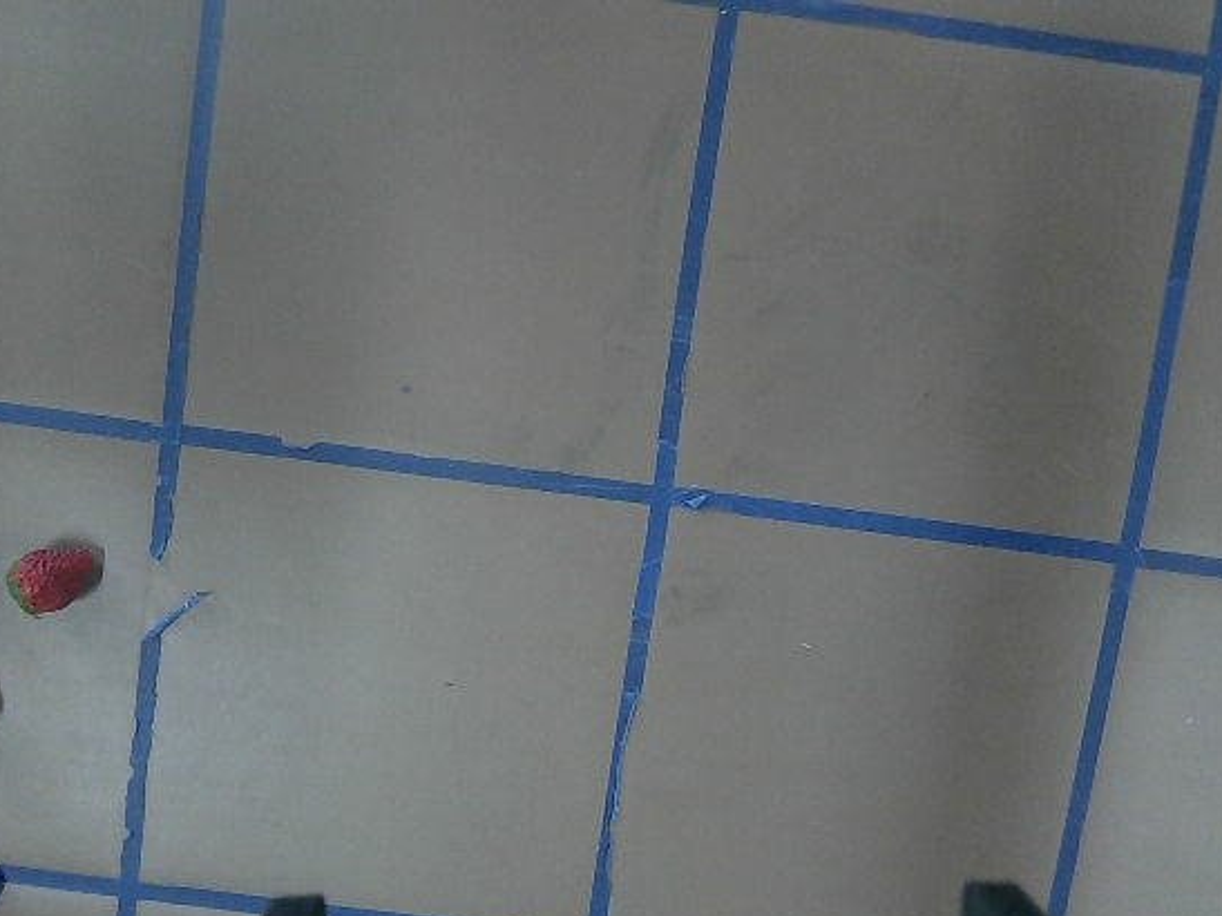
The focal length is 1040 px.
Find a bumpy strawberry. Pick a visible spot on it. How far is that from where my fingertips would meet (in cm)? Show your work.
Where the fingertips would meet: pixel (638, 913), depth ≈ 16.0 cm
Bumpy strawberry: pixel (48, 579), depth ≈ 49.1 cm
Forward = object depth − fingertip depth = 49.1 − 16.0 = 33.1 cm
Right of the fingertips ≈ -25.5 cm
Down from the fingertips ≈ -3.9 cm
Straight-line distance = √(forward² + right² + down²) = √(33.1² + (-25.5)² + (-3.9)²) = 42.0 cm
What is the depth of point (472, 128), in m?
0.49
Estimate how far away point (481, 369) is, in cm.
50.7
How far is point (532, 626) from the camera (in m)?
0.52
